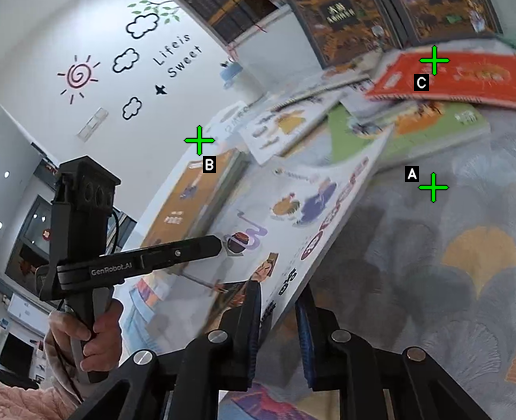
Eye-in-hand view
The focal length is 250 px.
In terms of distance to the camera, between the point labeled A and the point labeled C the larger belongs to the point labeled C.
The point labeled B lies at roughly 85 cm from the camera.
